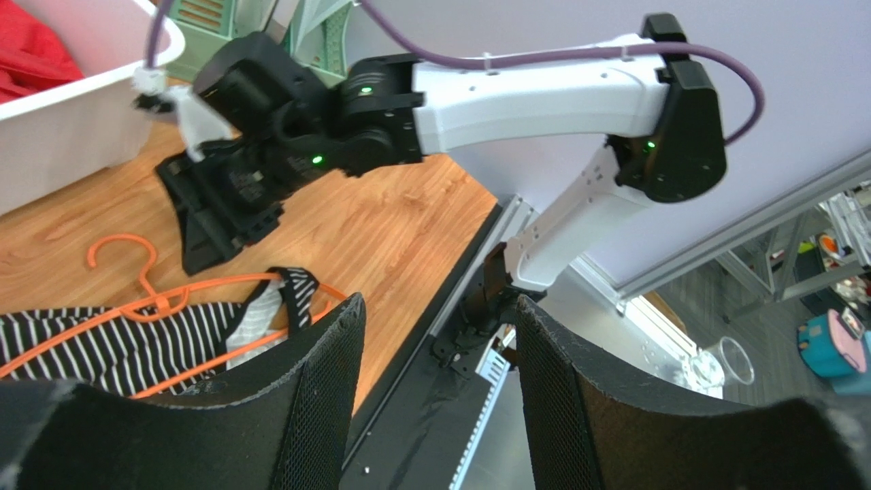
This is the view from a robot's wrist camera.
1. On screen, must the white bin at (73, 130) move down or up to reach the hook at (161, 300)? Answer in JSON.
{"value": "down"}
2. Toward which side edge of the image should the hook at (161, 300) be moved to line up with the gripper? Answer in JSON.
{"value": "right"}
3. Would a rightward motion of the gripper carry it away from the white bin at (73, 130)? Answer in JSON.
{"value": true}
4. Would the fingertips undershoot the level of the hook at (161, 300) were the gripper moved 0.25 m forward along its axis? Answer in JSON.
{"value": false}
5. Would the fingertips stop short of the white bin at (73, 130) with the gripper advancing 0.1 m? Answer in JSON.
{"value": true}
